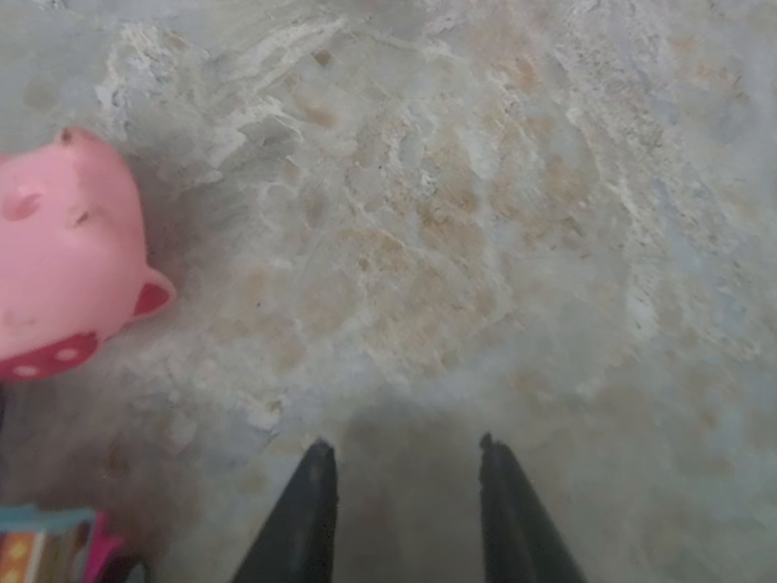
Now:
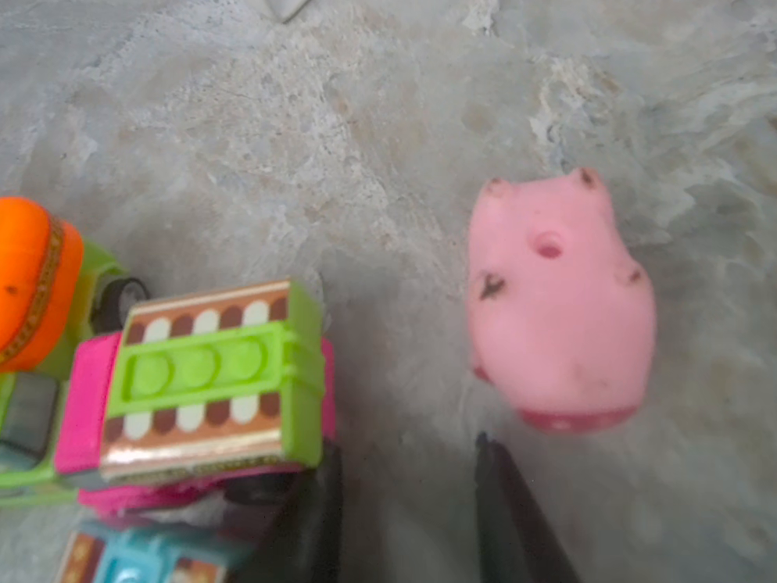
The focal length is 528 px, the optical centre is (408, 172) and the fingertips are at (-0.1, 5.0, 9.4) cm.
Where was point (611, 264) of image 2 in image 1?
[67, 210]
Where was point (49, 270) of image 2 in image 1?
out of view
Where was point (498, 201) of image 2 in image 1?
out of view
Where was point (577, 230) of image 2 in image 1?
[49, 186]
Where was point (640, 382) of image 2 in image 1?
[83, 312]
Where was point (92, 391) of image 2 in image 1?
out of view
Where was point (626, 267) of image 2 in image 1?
[78, 211]
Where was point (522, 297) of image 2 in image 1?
out of view
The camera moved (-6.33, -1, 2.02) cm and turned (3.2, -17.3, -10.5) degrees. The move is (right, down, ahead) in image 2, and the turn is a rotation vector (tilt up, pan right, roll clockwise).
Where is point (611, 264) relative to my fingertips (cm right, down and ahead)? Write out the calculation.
Same point in image 1: (67, 210)
Lens distortion: small
Without the rotation = (67, 210) rotated by (-3.2, 17.3, 10.5) degrees = (256, 191)
Parallax in x = 256 - 611 = -355 px
Pixels from centre = 256 - 408 = -152 px
Depth = (focal length * move right - pixels from centre * move ahead) / parallax = (528 * (-6.33) - (-152) * 2.02) / (-355) = (-3342.24 - (-307.04)) / (-355) = -3035.2 / (-355) = 8.5 cm
Right of the camera = (x - centre x) * depth / focal length = (611 - 408) * 8.5 / 528 = 3.3 cm
Down from the camera = (y - centre y) * depth / focal length = (264 - 172) * 8.5 / 528 = 1.5 cm
From the fingertips = (right, down, depth) - fingertips = (3.3, 1.5, 8.5) - (-0.1, 5.0, 9.4) = (3.4, -3.5, -0.9) cm
If I closed now, would that point be between the fingertips? no
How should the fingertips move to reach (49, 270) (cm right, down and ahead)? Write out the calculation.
Same point in image 1: out of view, so can't triangulate
Depth by eye ~ 9.8 cm
Right of the camera = (x - centre x) * depth / focal length = (49 - 408) * 9.8 / 528 = -6.7 cm
Down from the camera = (y - centre y) * depth / focal length = (270 - 172) * 9.8 / 528 = 1.8 cm
From the fingertips = (right, down, depth) - fingertips = (-6.7, 1.8, 9.8) - (-0.1, 5.0, 9.4) = (-6.6, -3.2, 0.4) cm
If I closed now, would that point be between the fingertips? no
